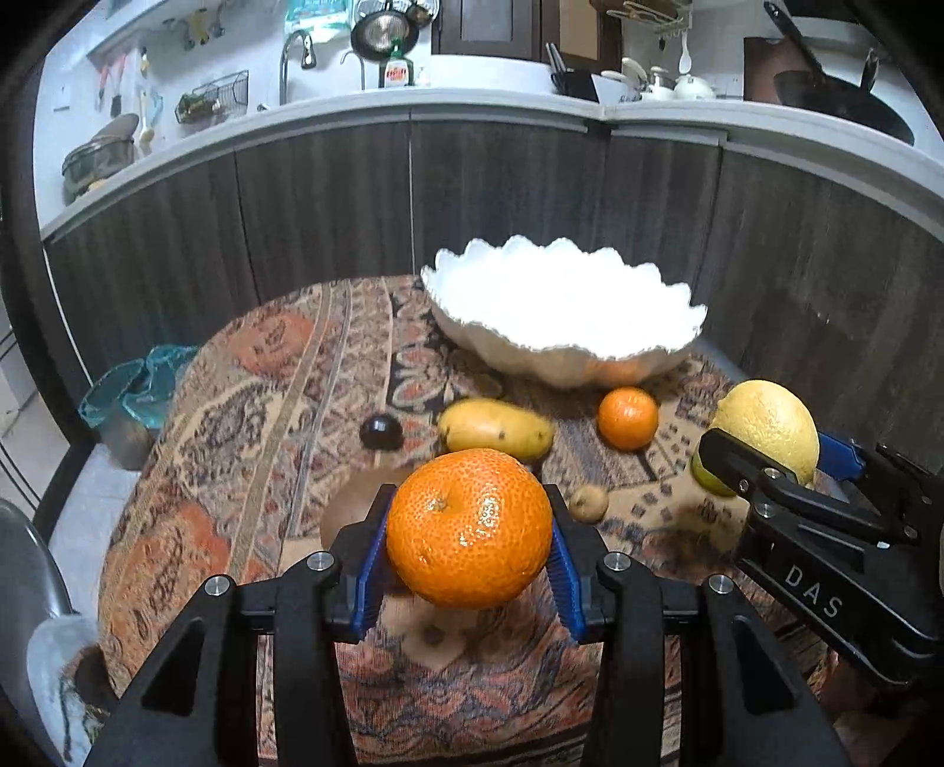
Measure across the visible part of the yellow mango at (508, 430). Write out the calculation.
Actual size ~ 7.5 cm
Endpoints: (438, 419), (553, 438)
Size in pixels = sqrt((553 - 438)**2 + (438 - 419)**2) = 117 px
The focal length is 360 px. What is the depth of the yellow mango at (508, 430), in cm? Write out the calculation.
Distance = focal length * actual size / size in pixels = 360 * 7.5 / 117 = 23.1 cm
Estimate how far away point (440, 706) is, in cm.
11.7
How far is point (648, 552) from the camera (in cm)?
17.9
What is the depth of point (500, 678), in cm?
12.8
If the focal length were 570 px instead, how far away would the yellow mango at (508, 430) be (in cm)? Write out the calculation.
Distance = focal length * actual size / size in pixels = 570 * 7.5 / 117 = 36.5 cm
